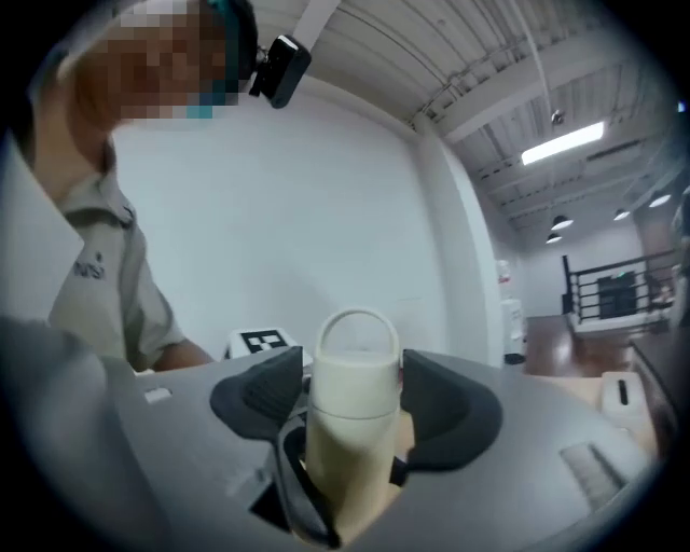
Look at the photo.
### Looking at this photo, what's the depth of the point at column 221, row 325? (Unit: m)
roughly 0.433 m

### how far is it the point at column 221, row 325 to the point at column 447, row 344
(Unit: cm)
roughly 127.8 cm

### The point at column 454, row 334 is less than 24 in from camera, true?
no

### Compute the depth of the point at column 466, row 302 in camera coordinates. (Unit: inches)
roughly 39.7 in

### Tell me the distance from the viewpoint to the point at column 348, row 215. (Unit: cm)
roughly 75.0 cm

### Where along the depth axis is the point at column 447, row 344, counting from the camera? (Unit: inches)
roughly 38.9 in

